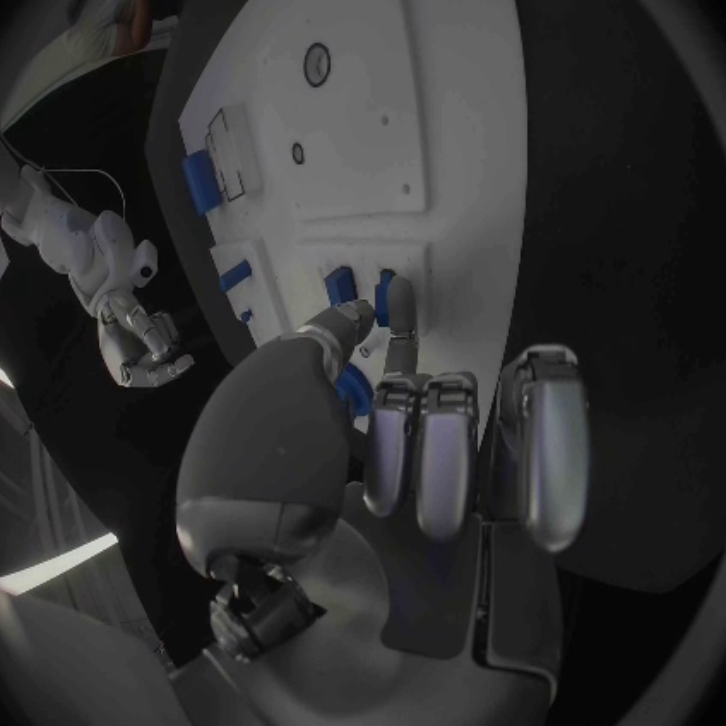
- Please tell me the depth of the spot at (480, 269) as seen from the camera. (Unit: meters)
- 0.115 metres
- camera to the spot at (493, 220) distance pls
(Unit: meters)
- 0.097 metres
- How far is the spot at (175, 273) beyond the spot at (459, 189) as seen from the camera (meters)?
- 0.441 metres
